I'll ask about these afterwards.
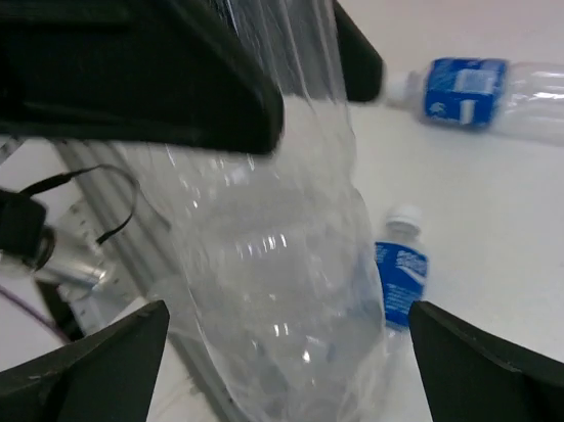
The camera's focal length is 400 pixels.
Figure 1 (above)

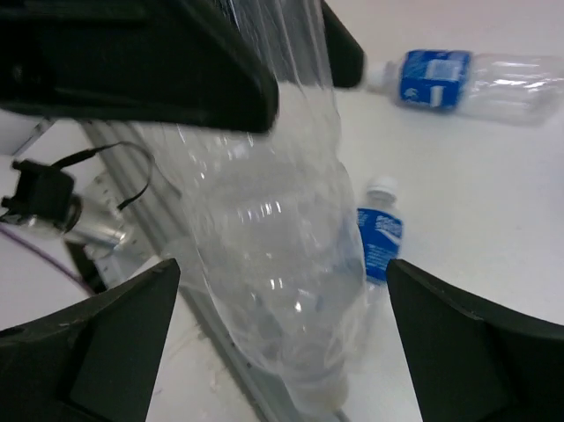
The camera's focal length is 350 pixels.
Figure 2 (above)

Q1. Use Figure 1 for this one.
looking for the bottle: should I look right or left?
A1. Right.

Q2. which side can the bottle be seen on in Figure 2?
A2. Right.

